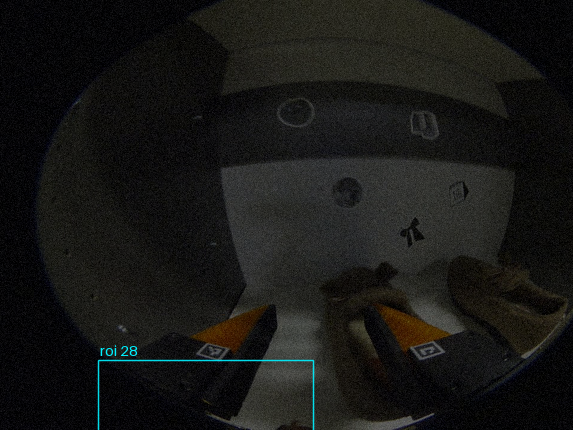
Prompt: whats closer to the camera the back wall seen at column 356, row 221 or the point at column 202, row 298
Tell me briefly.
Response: Pretty sure it's the point at column 202, row 298.

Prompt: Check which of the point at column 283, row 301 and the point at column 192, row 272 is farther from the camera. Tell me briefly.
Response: The point at column 283, row 301 sits farther back.

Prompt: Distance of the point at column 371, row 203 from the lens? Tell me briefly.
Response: Approximately 21.2 centimetres.

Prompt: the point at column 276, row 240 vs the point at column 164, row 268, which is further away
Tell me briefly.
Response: The point at column 276, row 240 is the more distant one.

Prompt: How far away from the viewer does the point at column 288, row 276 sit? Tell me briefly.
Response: Somewhere near 26.6 centimetres.

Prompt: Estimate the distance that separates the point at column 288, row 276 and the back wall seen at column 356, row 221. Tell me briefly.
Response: Looks like 13.4 centimetres.

